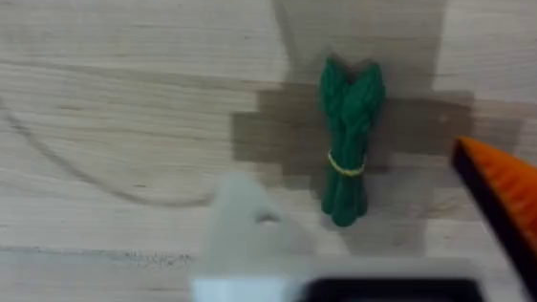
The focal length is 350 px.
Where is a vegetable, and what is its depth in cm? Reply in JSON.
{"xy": [348, 141], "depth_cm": 17.7}
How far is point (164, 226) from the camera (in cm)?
23.5
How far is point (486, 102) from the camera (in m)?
0.194
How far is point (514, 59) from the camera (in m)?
0.181
